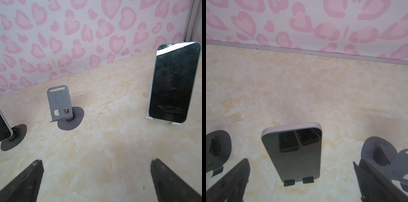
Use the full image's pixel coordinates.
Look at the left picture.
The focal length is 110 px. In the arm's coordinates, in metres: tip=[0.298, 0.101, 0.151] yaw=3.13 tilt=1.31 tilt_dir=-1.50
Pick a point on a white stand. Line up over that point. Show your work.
White stand: pixel (149, 117)
Where the gripper would land: (119, 199)
Offset right in the picture ≈ 0.093 m
Offset up in the picture ≈ 0.133 m
Picture right, in the arm's axes = (cos(yaw), sin(yaw)) = (cos(3.13), sin(3.13)) = (-1.000, 0.012)
Picture up, in the arm's axes = (-sin(yaw), cos(yaw)) = (-0.012, -1.000)
Move = offset right × picture right + offset up × picture up = 0.093 × (-1.000, 0.012) + 0.133 × (-0.012, -1.000) = (-0.095, -0.132) m
Target = tip + move = (0.298, 0.101) + (-0.095, -0.132) = (0.203, -0.031) m
Distance to move = √((-0.095)² + (-0.132)²) = 0.163 m
Lined up before the move (within 0.02 m)? 0.163 ≥ 0.02, so no
